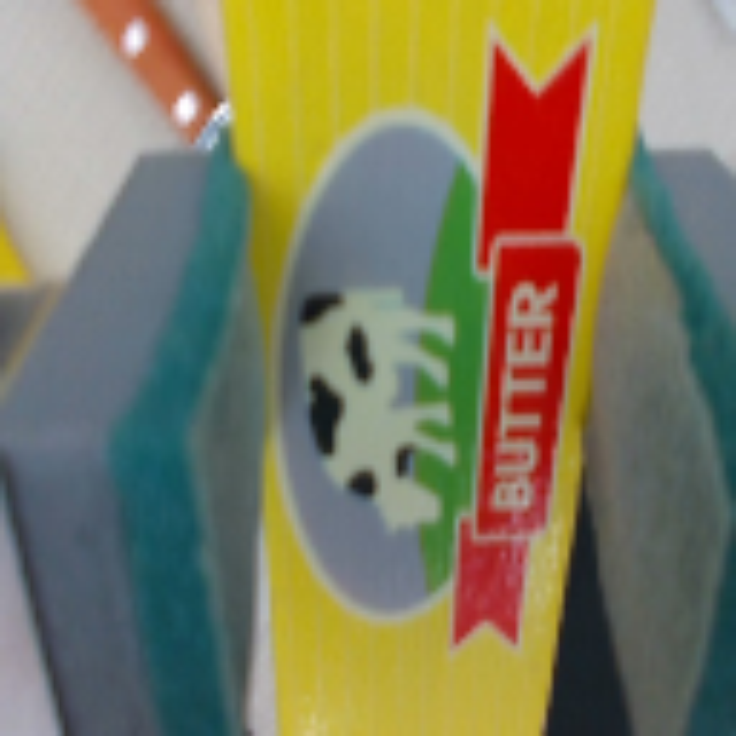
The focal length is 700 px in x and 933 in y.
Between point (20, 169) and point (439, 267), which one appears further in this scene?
point (20, 169)

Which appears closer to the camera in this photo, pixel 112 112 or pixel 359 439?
pixel 359 439

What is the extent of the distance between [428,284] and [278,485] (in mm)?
29

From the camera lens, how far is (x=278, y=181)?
3.10 inches

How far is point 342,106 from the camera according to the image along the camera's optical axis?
76mm

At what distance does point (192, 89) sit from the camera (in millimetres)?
231

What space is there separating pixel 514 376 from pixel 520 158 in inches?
0.84

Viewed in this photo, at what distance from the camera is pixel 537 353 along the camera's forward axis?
0.088 meters

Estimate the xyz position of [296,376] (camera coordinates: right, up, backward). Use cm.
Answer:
(-0.9, 0.0, -8.8)

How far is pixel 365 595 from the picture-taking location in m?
0.101

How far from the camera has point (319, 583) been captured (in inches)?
3.93

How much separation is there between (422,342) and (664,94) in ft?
0.615

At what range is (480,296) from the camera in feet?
0.278

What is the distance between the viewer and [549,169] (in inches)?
3.13

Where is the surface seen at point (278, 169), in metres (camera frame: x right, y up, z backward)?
(-0.010, 0.017, -0.078)

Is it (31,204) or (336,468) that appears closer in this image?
(336,468)

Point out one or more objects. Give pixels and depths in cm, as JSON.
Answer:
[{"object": "yellow butter box", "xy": [405, 347], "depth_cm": 8.7}]

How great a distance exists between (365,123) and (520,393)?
0.033 metres
